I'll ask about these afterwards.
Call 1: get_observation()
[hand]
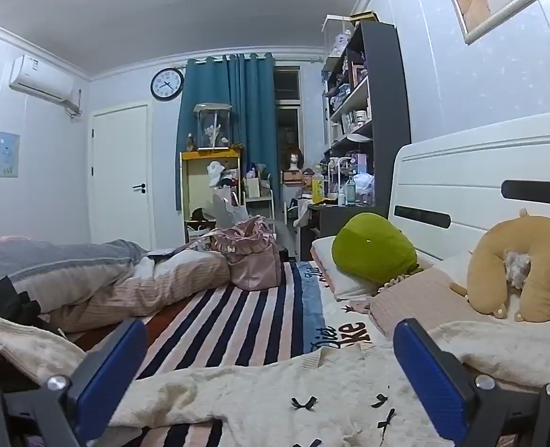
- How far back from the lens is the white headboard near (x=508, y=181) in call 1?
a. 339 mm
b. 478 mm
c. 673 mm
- c
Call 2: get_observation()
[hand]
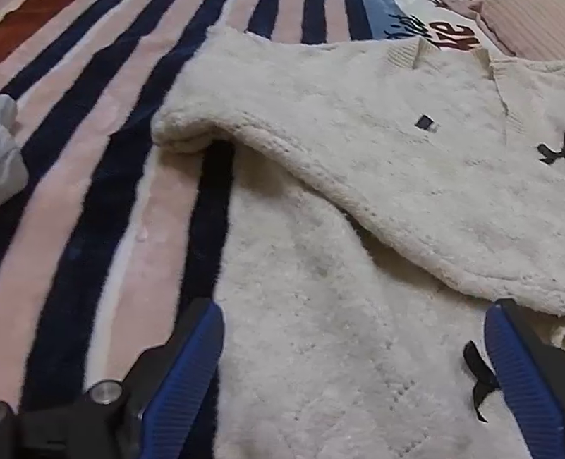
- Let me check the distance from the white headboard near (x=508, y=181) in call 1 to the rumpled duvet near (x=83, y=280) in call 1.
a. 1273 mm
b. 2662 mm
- a
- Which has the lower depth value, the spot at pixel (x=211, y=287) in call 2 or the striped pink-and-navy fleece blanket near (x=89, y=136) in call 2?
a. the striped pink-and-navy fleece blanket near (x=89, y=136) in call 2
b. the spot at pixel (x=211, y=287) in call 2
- b
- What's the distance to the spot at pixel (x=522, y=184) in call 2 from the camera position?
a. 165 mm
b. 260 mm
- b
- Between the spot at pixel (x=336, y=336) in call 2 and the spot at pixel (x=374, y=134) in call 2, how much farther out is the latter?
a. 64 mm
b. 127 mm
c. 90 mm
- c
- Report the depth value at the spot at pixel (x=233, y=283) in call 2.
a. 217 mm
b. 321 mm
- a
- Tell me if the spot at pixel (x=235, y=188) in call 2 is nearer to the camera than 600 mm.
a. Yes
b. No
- a
